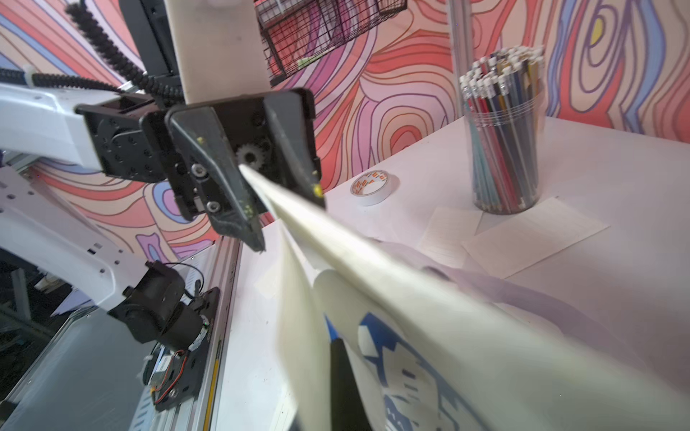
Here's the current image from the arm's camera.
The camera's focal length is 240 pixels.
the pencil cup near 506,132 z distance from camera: 292 millimetres
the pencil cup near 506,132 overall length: 161 millimetres
